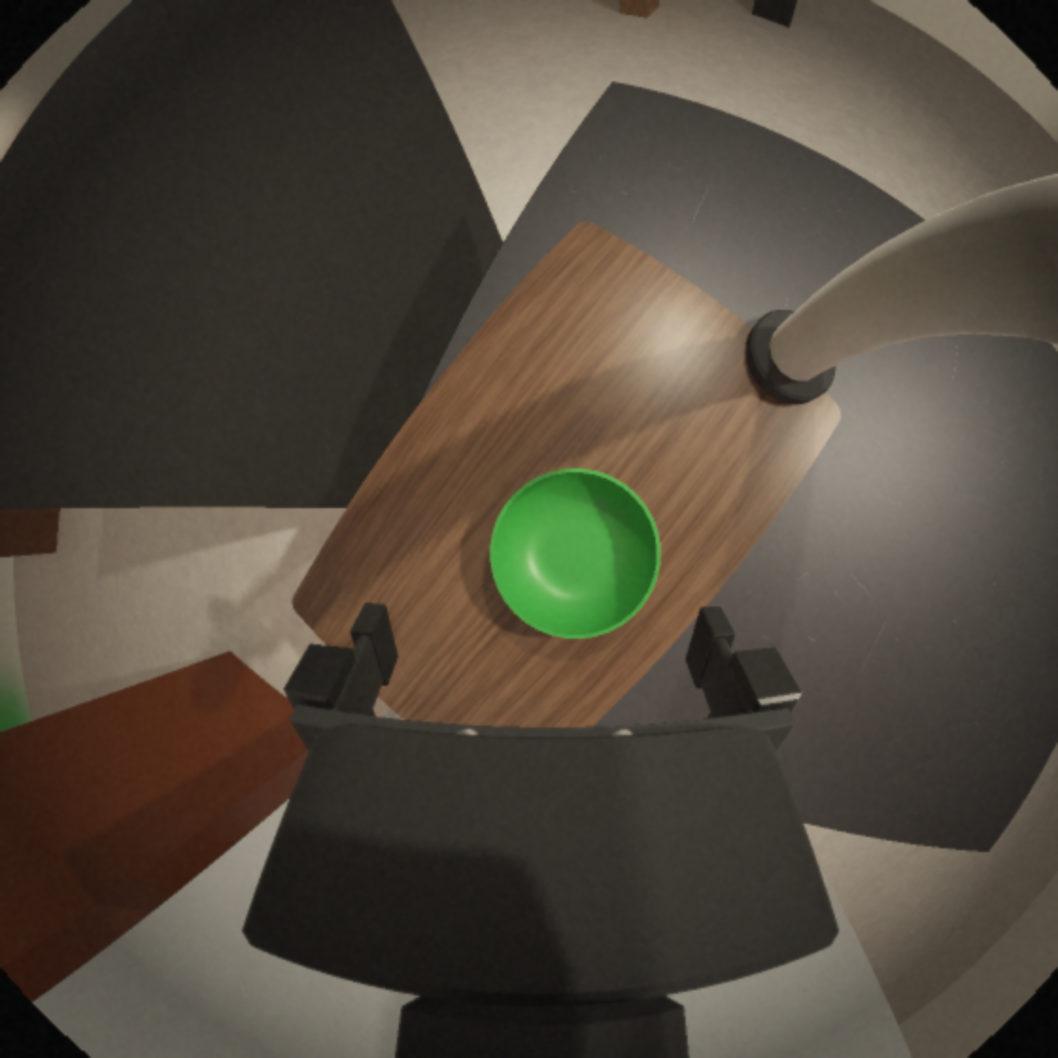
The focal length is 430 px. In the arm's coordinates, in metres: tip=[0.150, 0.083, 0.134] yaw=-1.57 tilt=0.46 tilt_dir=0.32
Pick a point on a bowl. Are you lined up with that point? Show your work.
Bowl: at (575, 552)
Going straight down, the gripper lands at: (579, 560)
Offset right in the picture ~ -0.004 m
Offset up in the picture ~ 0.007 m
Picture right, in the arm's axes = (cos(yaw), sin(yaw)) = (cos(-1.57), sin(-1.57)) = (0.001, -1.000)
Picture up, in the arm's axes = (-sin(yaw), cos(yaw)) = (1.000, 0.001)
Move = offset right * picture right + offset up * picture up = -0.004 * (0.001, -1.000) + 0.007 * (1.000, 0.001) = (0.007, 0.004) m
Goal = tip + move = (0.150, 0.083) + (0.007, 0.004) = (0.157, 0.087) m
Length of the move = sqrt(0.007**2 + 0.004**2) = 0.008 m
Lined up (within 0.02 m)? 0.008 < 0.02, so yes
